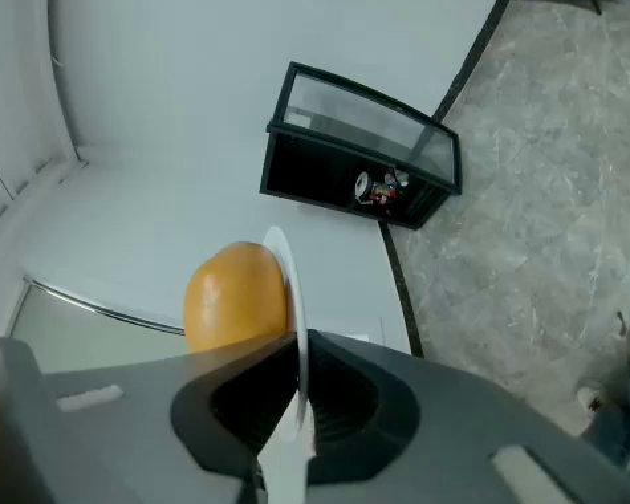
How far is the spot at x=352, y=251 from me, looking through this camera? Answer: The depth of the spot at x=352, y=251 is 1.369 meters.
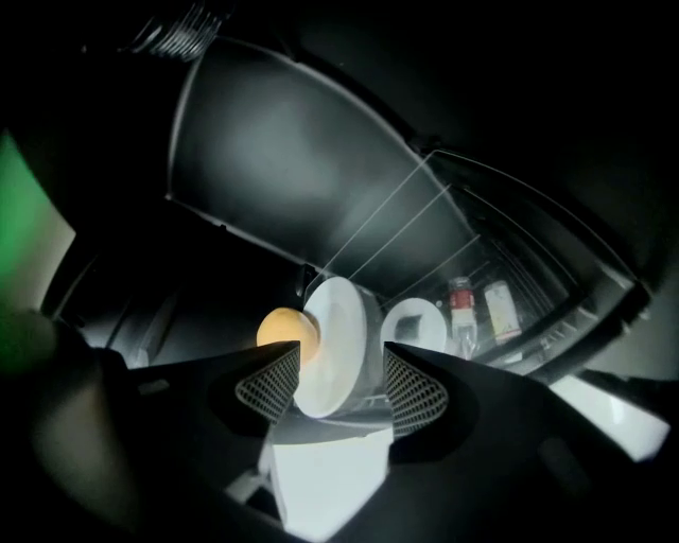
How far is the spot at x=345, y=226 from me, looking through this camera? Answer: The depth of the spot at x=345, y=226 is 0.274 meters.
